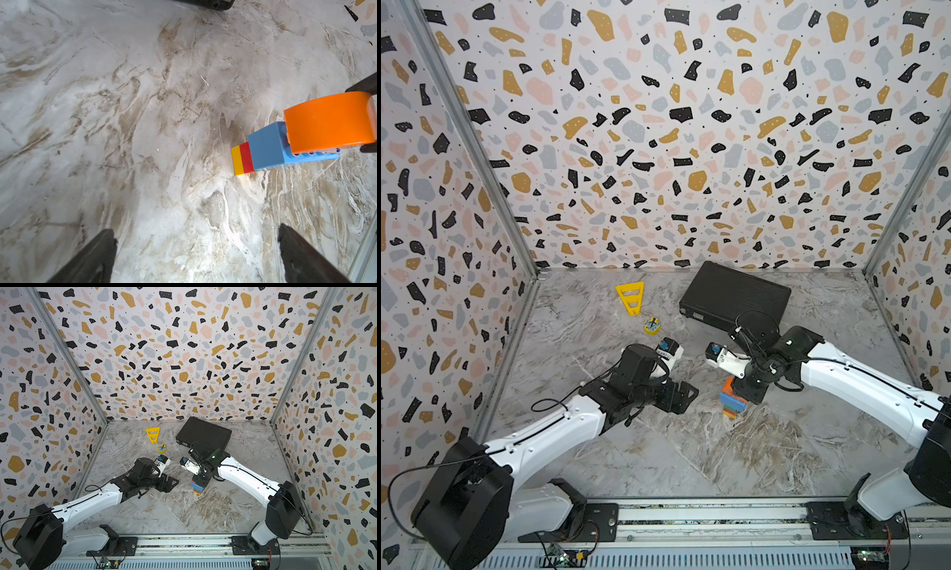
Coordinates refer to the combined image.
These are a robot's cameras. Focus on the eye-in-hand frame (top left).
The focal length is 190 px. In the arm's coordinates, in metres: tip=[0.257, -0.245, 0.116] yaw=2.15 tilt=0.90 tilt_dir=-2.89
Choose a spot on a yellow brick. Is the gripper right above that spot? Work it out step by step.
Yellow brick: pixel (236, 160)
Where the gripper would land: (157, 223)
Gap right in the picture ≈ 0.087 m
Gap up in the picture ≈ 0.062 m
Picture right, in the arm's axes = (cos(yaw), sin(yaw)) = (cos(2.15), sin(2.15)) = (-0.547, 0.837)
Picture up, in the arm's axes = (-sin(yaw), cos(yaw)) = (-0.837, -0.547)
Move = gap right · picture right + gap up · picture up = 0.087 · (-0.547, 0.837) + 0.062 · (-0.837, -0.547) = (-0.099, 0.039) m
Goal = tip + move = (0.257, -0.245) + (-0.099, 0.039) = (0.158, -0.206) m
Length of the move = √((-0.099)² + 0.039²) = 0.106 m
Lined up (within 0.02 m)? 0.106 ≥ 0.02, so no
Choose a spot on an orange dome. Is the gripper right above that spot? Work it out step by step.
Orange dome: pixel (330, 122)
Where the gripper would land: (157, 223)
Gap right in the picture ≈ 0.080 m
Gap up in the picture ≈ 0.060 m
Picture right, in the arm's axes = (cos(yaw), sin(yaw)) = (cos(2.15), sin(2.15)) = (-0.547, 0.837)
Picture up, in the arm's axes = (-sin(yaw), cos(yaw)) = (-0.837, -0.547)
Move = gap right · picture right + gap up · picture up = 0.080 · (-0.547, 0.837) + 0.060 · (-0.837, -0.547) = (-0.094, 0.034) m
Goal = tip + move = (0.257, -0.245) + (-0.094, 0.034) = (0.163, -0.211) m
Length of the move = √((-0.094)² + 0.034²) = 0.100 m
Lined up (within 0.02 m)? 0.100 ≥ 0.02, so no
